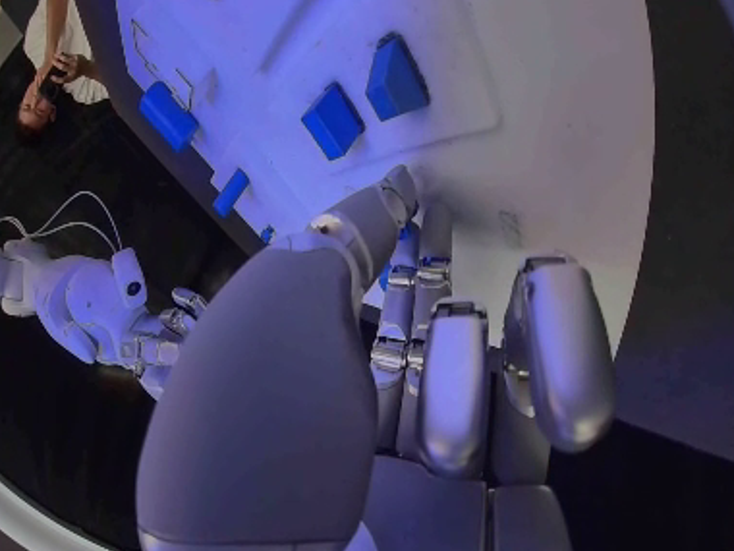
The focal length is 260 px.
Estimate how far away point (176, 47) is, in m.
0.12
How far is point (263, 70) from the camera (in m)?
0.12
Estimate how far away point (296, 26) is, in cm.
9.1
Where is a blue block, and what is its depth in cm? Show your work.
Location: (331, 120)
Endpoints: (317, 99), (351, 146)
Apparent span = sqrt((351 - 317)**2 + (146 - 99)**2) = 58 px
Physical span ~ 2.1 cm
Distance = focal length * physical span / apparent span = 260 * 2.1 / 58 = 9.4 cm
